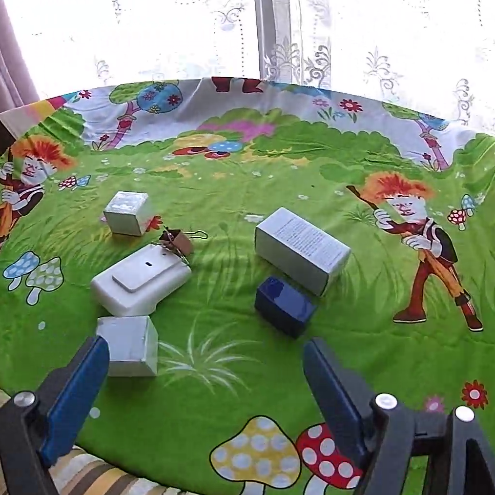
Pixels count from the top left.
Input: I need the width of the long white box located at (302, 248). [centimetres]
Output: roughly 5.4 cm
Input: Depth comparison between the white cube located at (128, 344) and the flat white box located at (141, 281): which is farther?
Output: the flat white box
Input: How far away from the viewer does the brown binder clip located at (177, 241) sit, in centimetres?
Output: roughly 29.7 cm
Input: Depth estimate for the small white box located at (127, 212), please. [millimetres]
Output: roughly 323 mm
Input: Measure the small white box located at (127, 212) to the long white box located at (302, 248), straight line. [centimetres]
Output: roughly 19.0 cm
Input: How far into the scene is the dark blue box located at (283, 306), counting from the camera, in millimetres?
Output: roughly 231 mm
